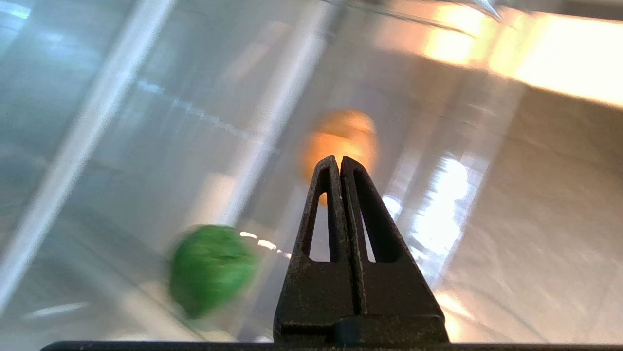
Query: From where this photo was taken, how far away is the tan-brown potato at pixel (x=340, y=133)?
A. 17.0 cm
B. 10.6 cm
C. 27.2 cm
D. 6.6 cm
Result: C. 27.2 cm
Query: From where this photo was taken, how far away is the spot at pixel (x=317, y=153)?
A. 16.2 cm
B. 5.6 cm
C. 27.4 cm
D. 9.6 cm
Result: C. 27.4 cm
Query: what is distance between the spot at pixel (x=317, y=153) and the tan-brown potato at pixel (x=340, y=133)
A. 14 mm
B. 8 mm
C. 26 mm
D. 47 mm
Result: C. 26 mm
